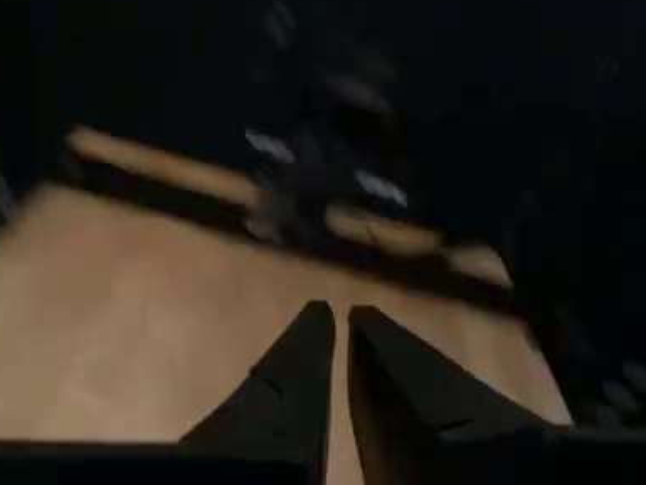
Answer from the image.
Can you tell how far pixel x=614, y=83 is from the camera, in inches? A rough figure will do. roughly 52in
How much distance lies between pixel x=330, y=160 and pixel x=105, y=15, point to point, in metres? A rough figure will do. roughly 1.11m
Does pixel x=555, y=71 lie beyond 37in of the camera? yes
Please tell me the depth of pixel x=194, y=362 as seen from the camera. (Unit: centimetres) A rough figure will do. roughly 56cm
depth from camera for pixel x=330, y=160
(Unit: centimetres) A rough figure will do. roughly 54cm
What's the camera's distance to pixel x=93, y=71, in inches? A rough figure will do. roughly 56in
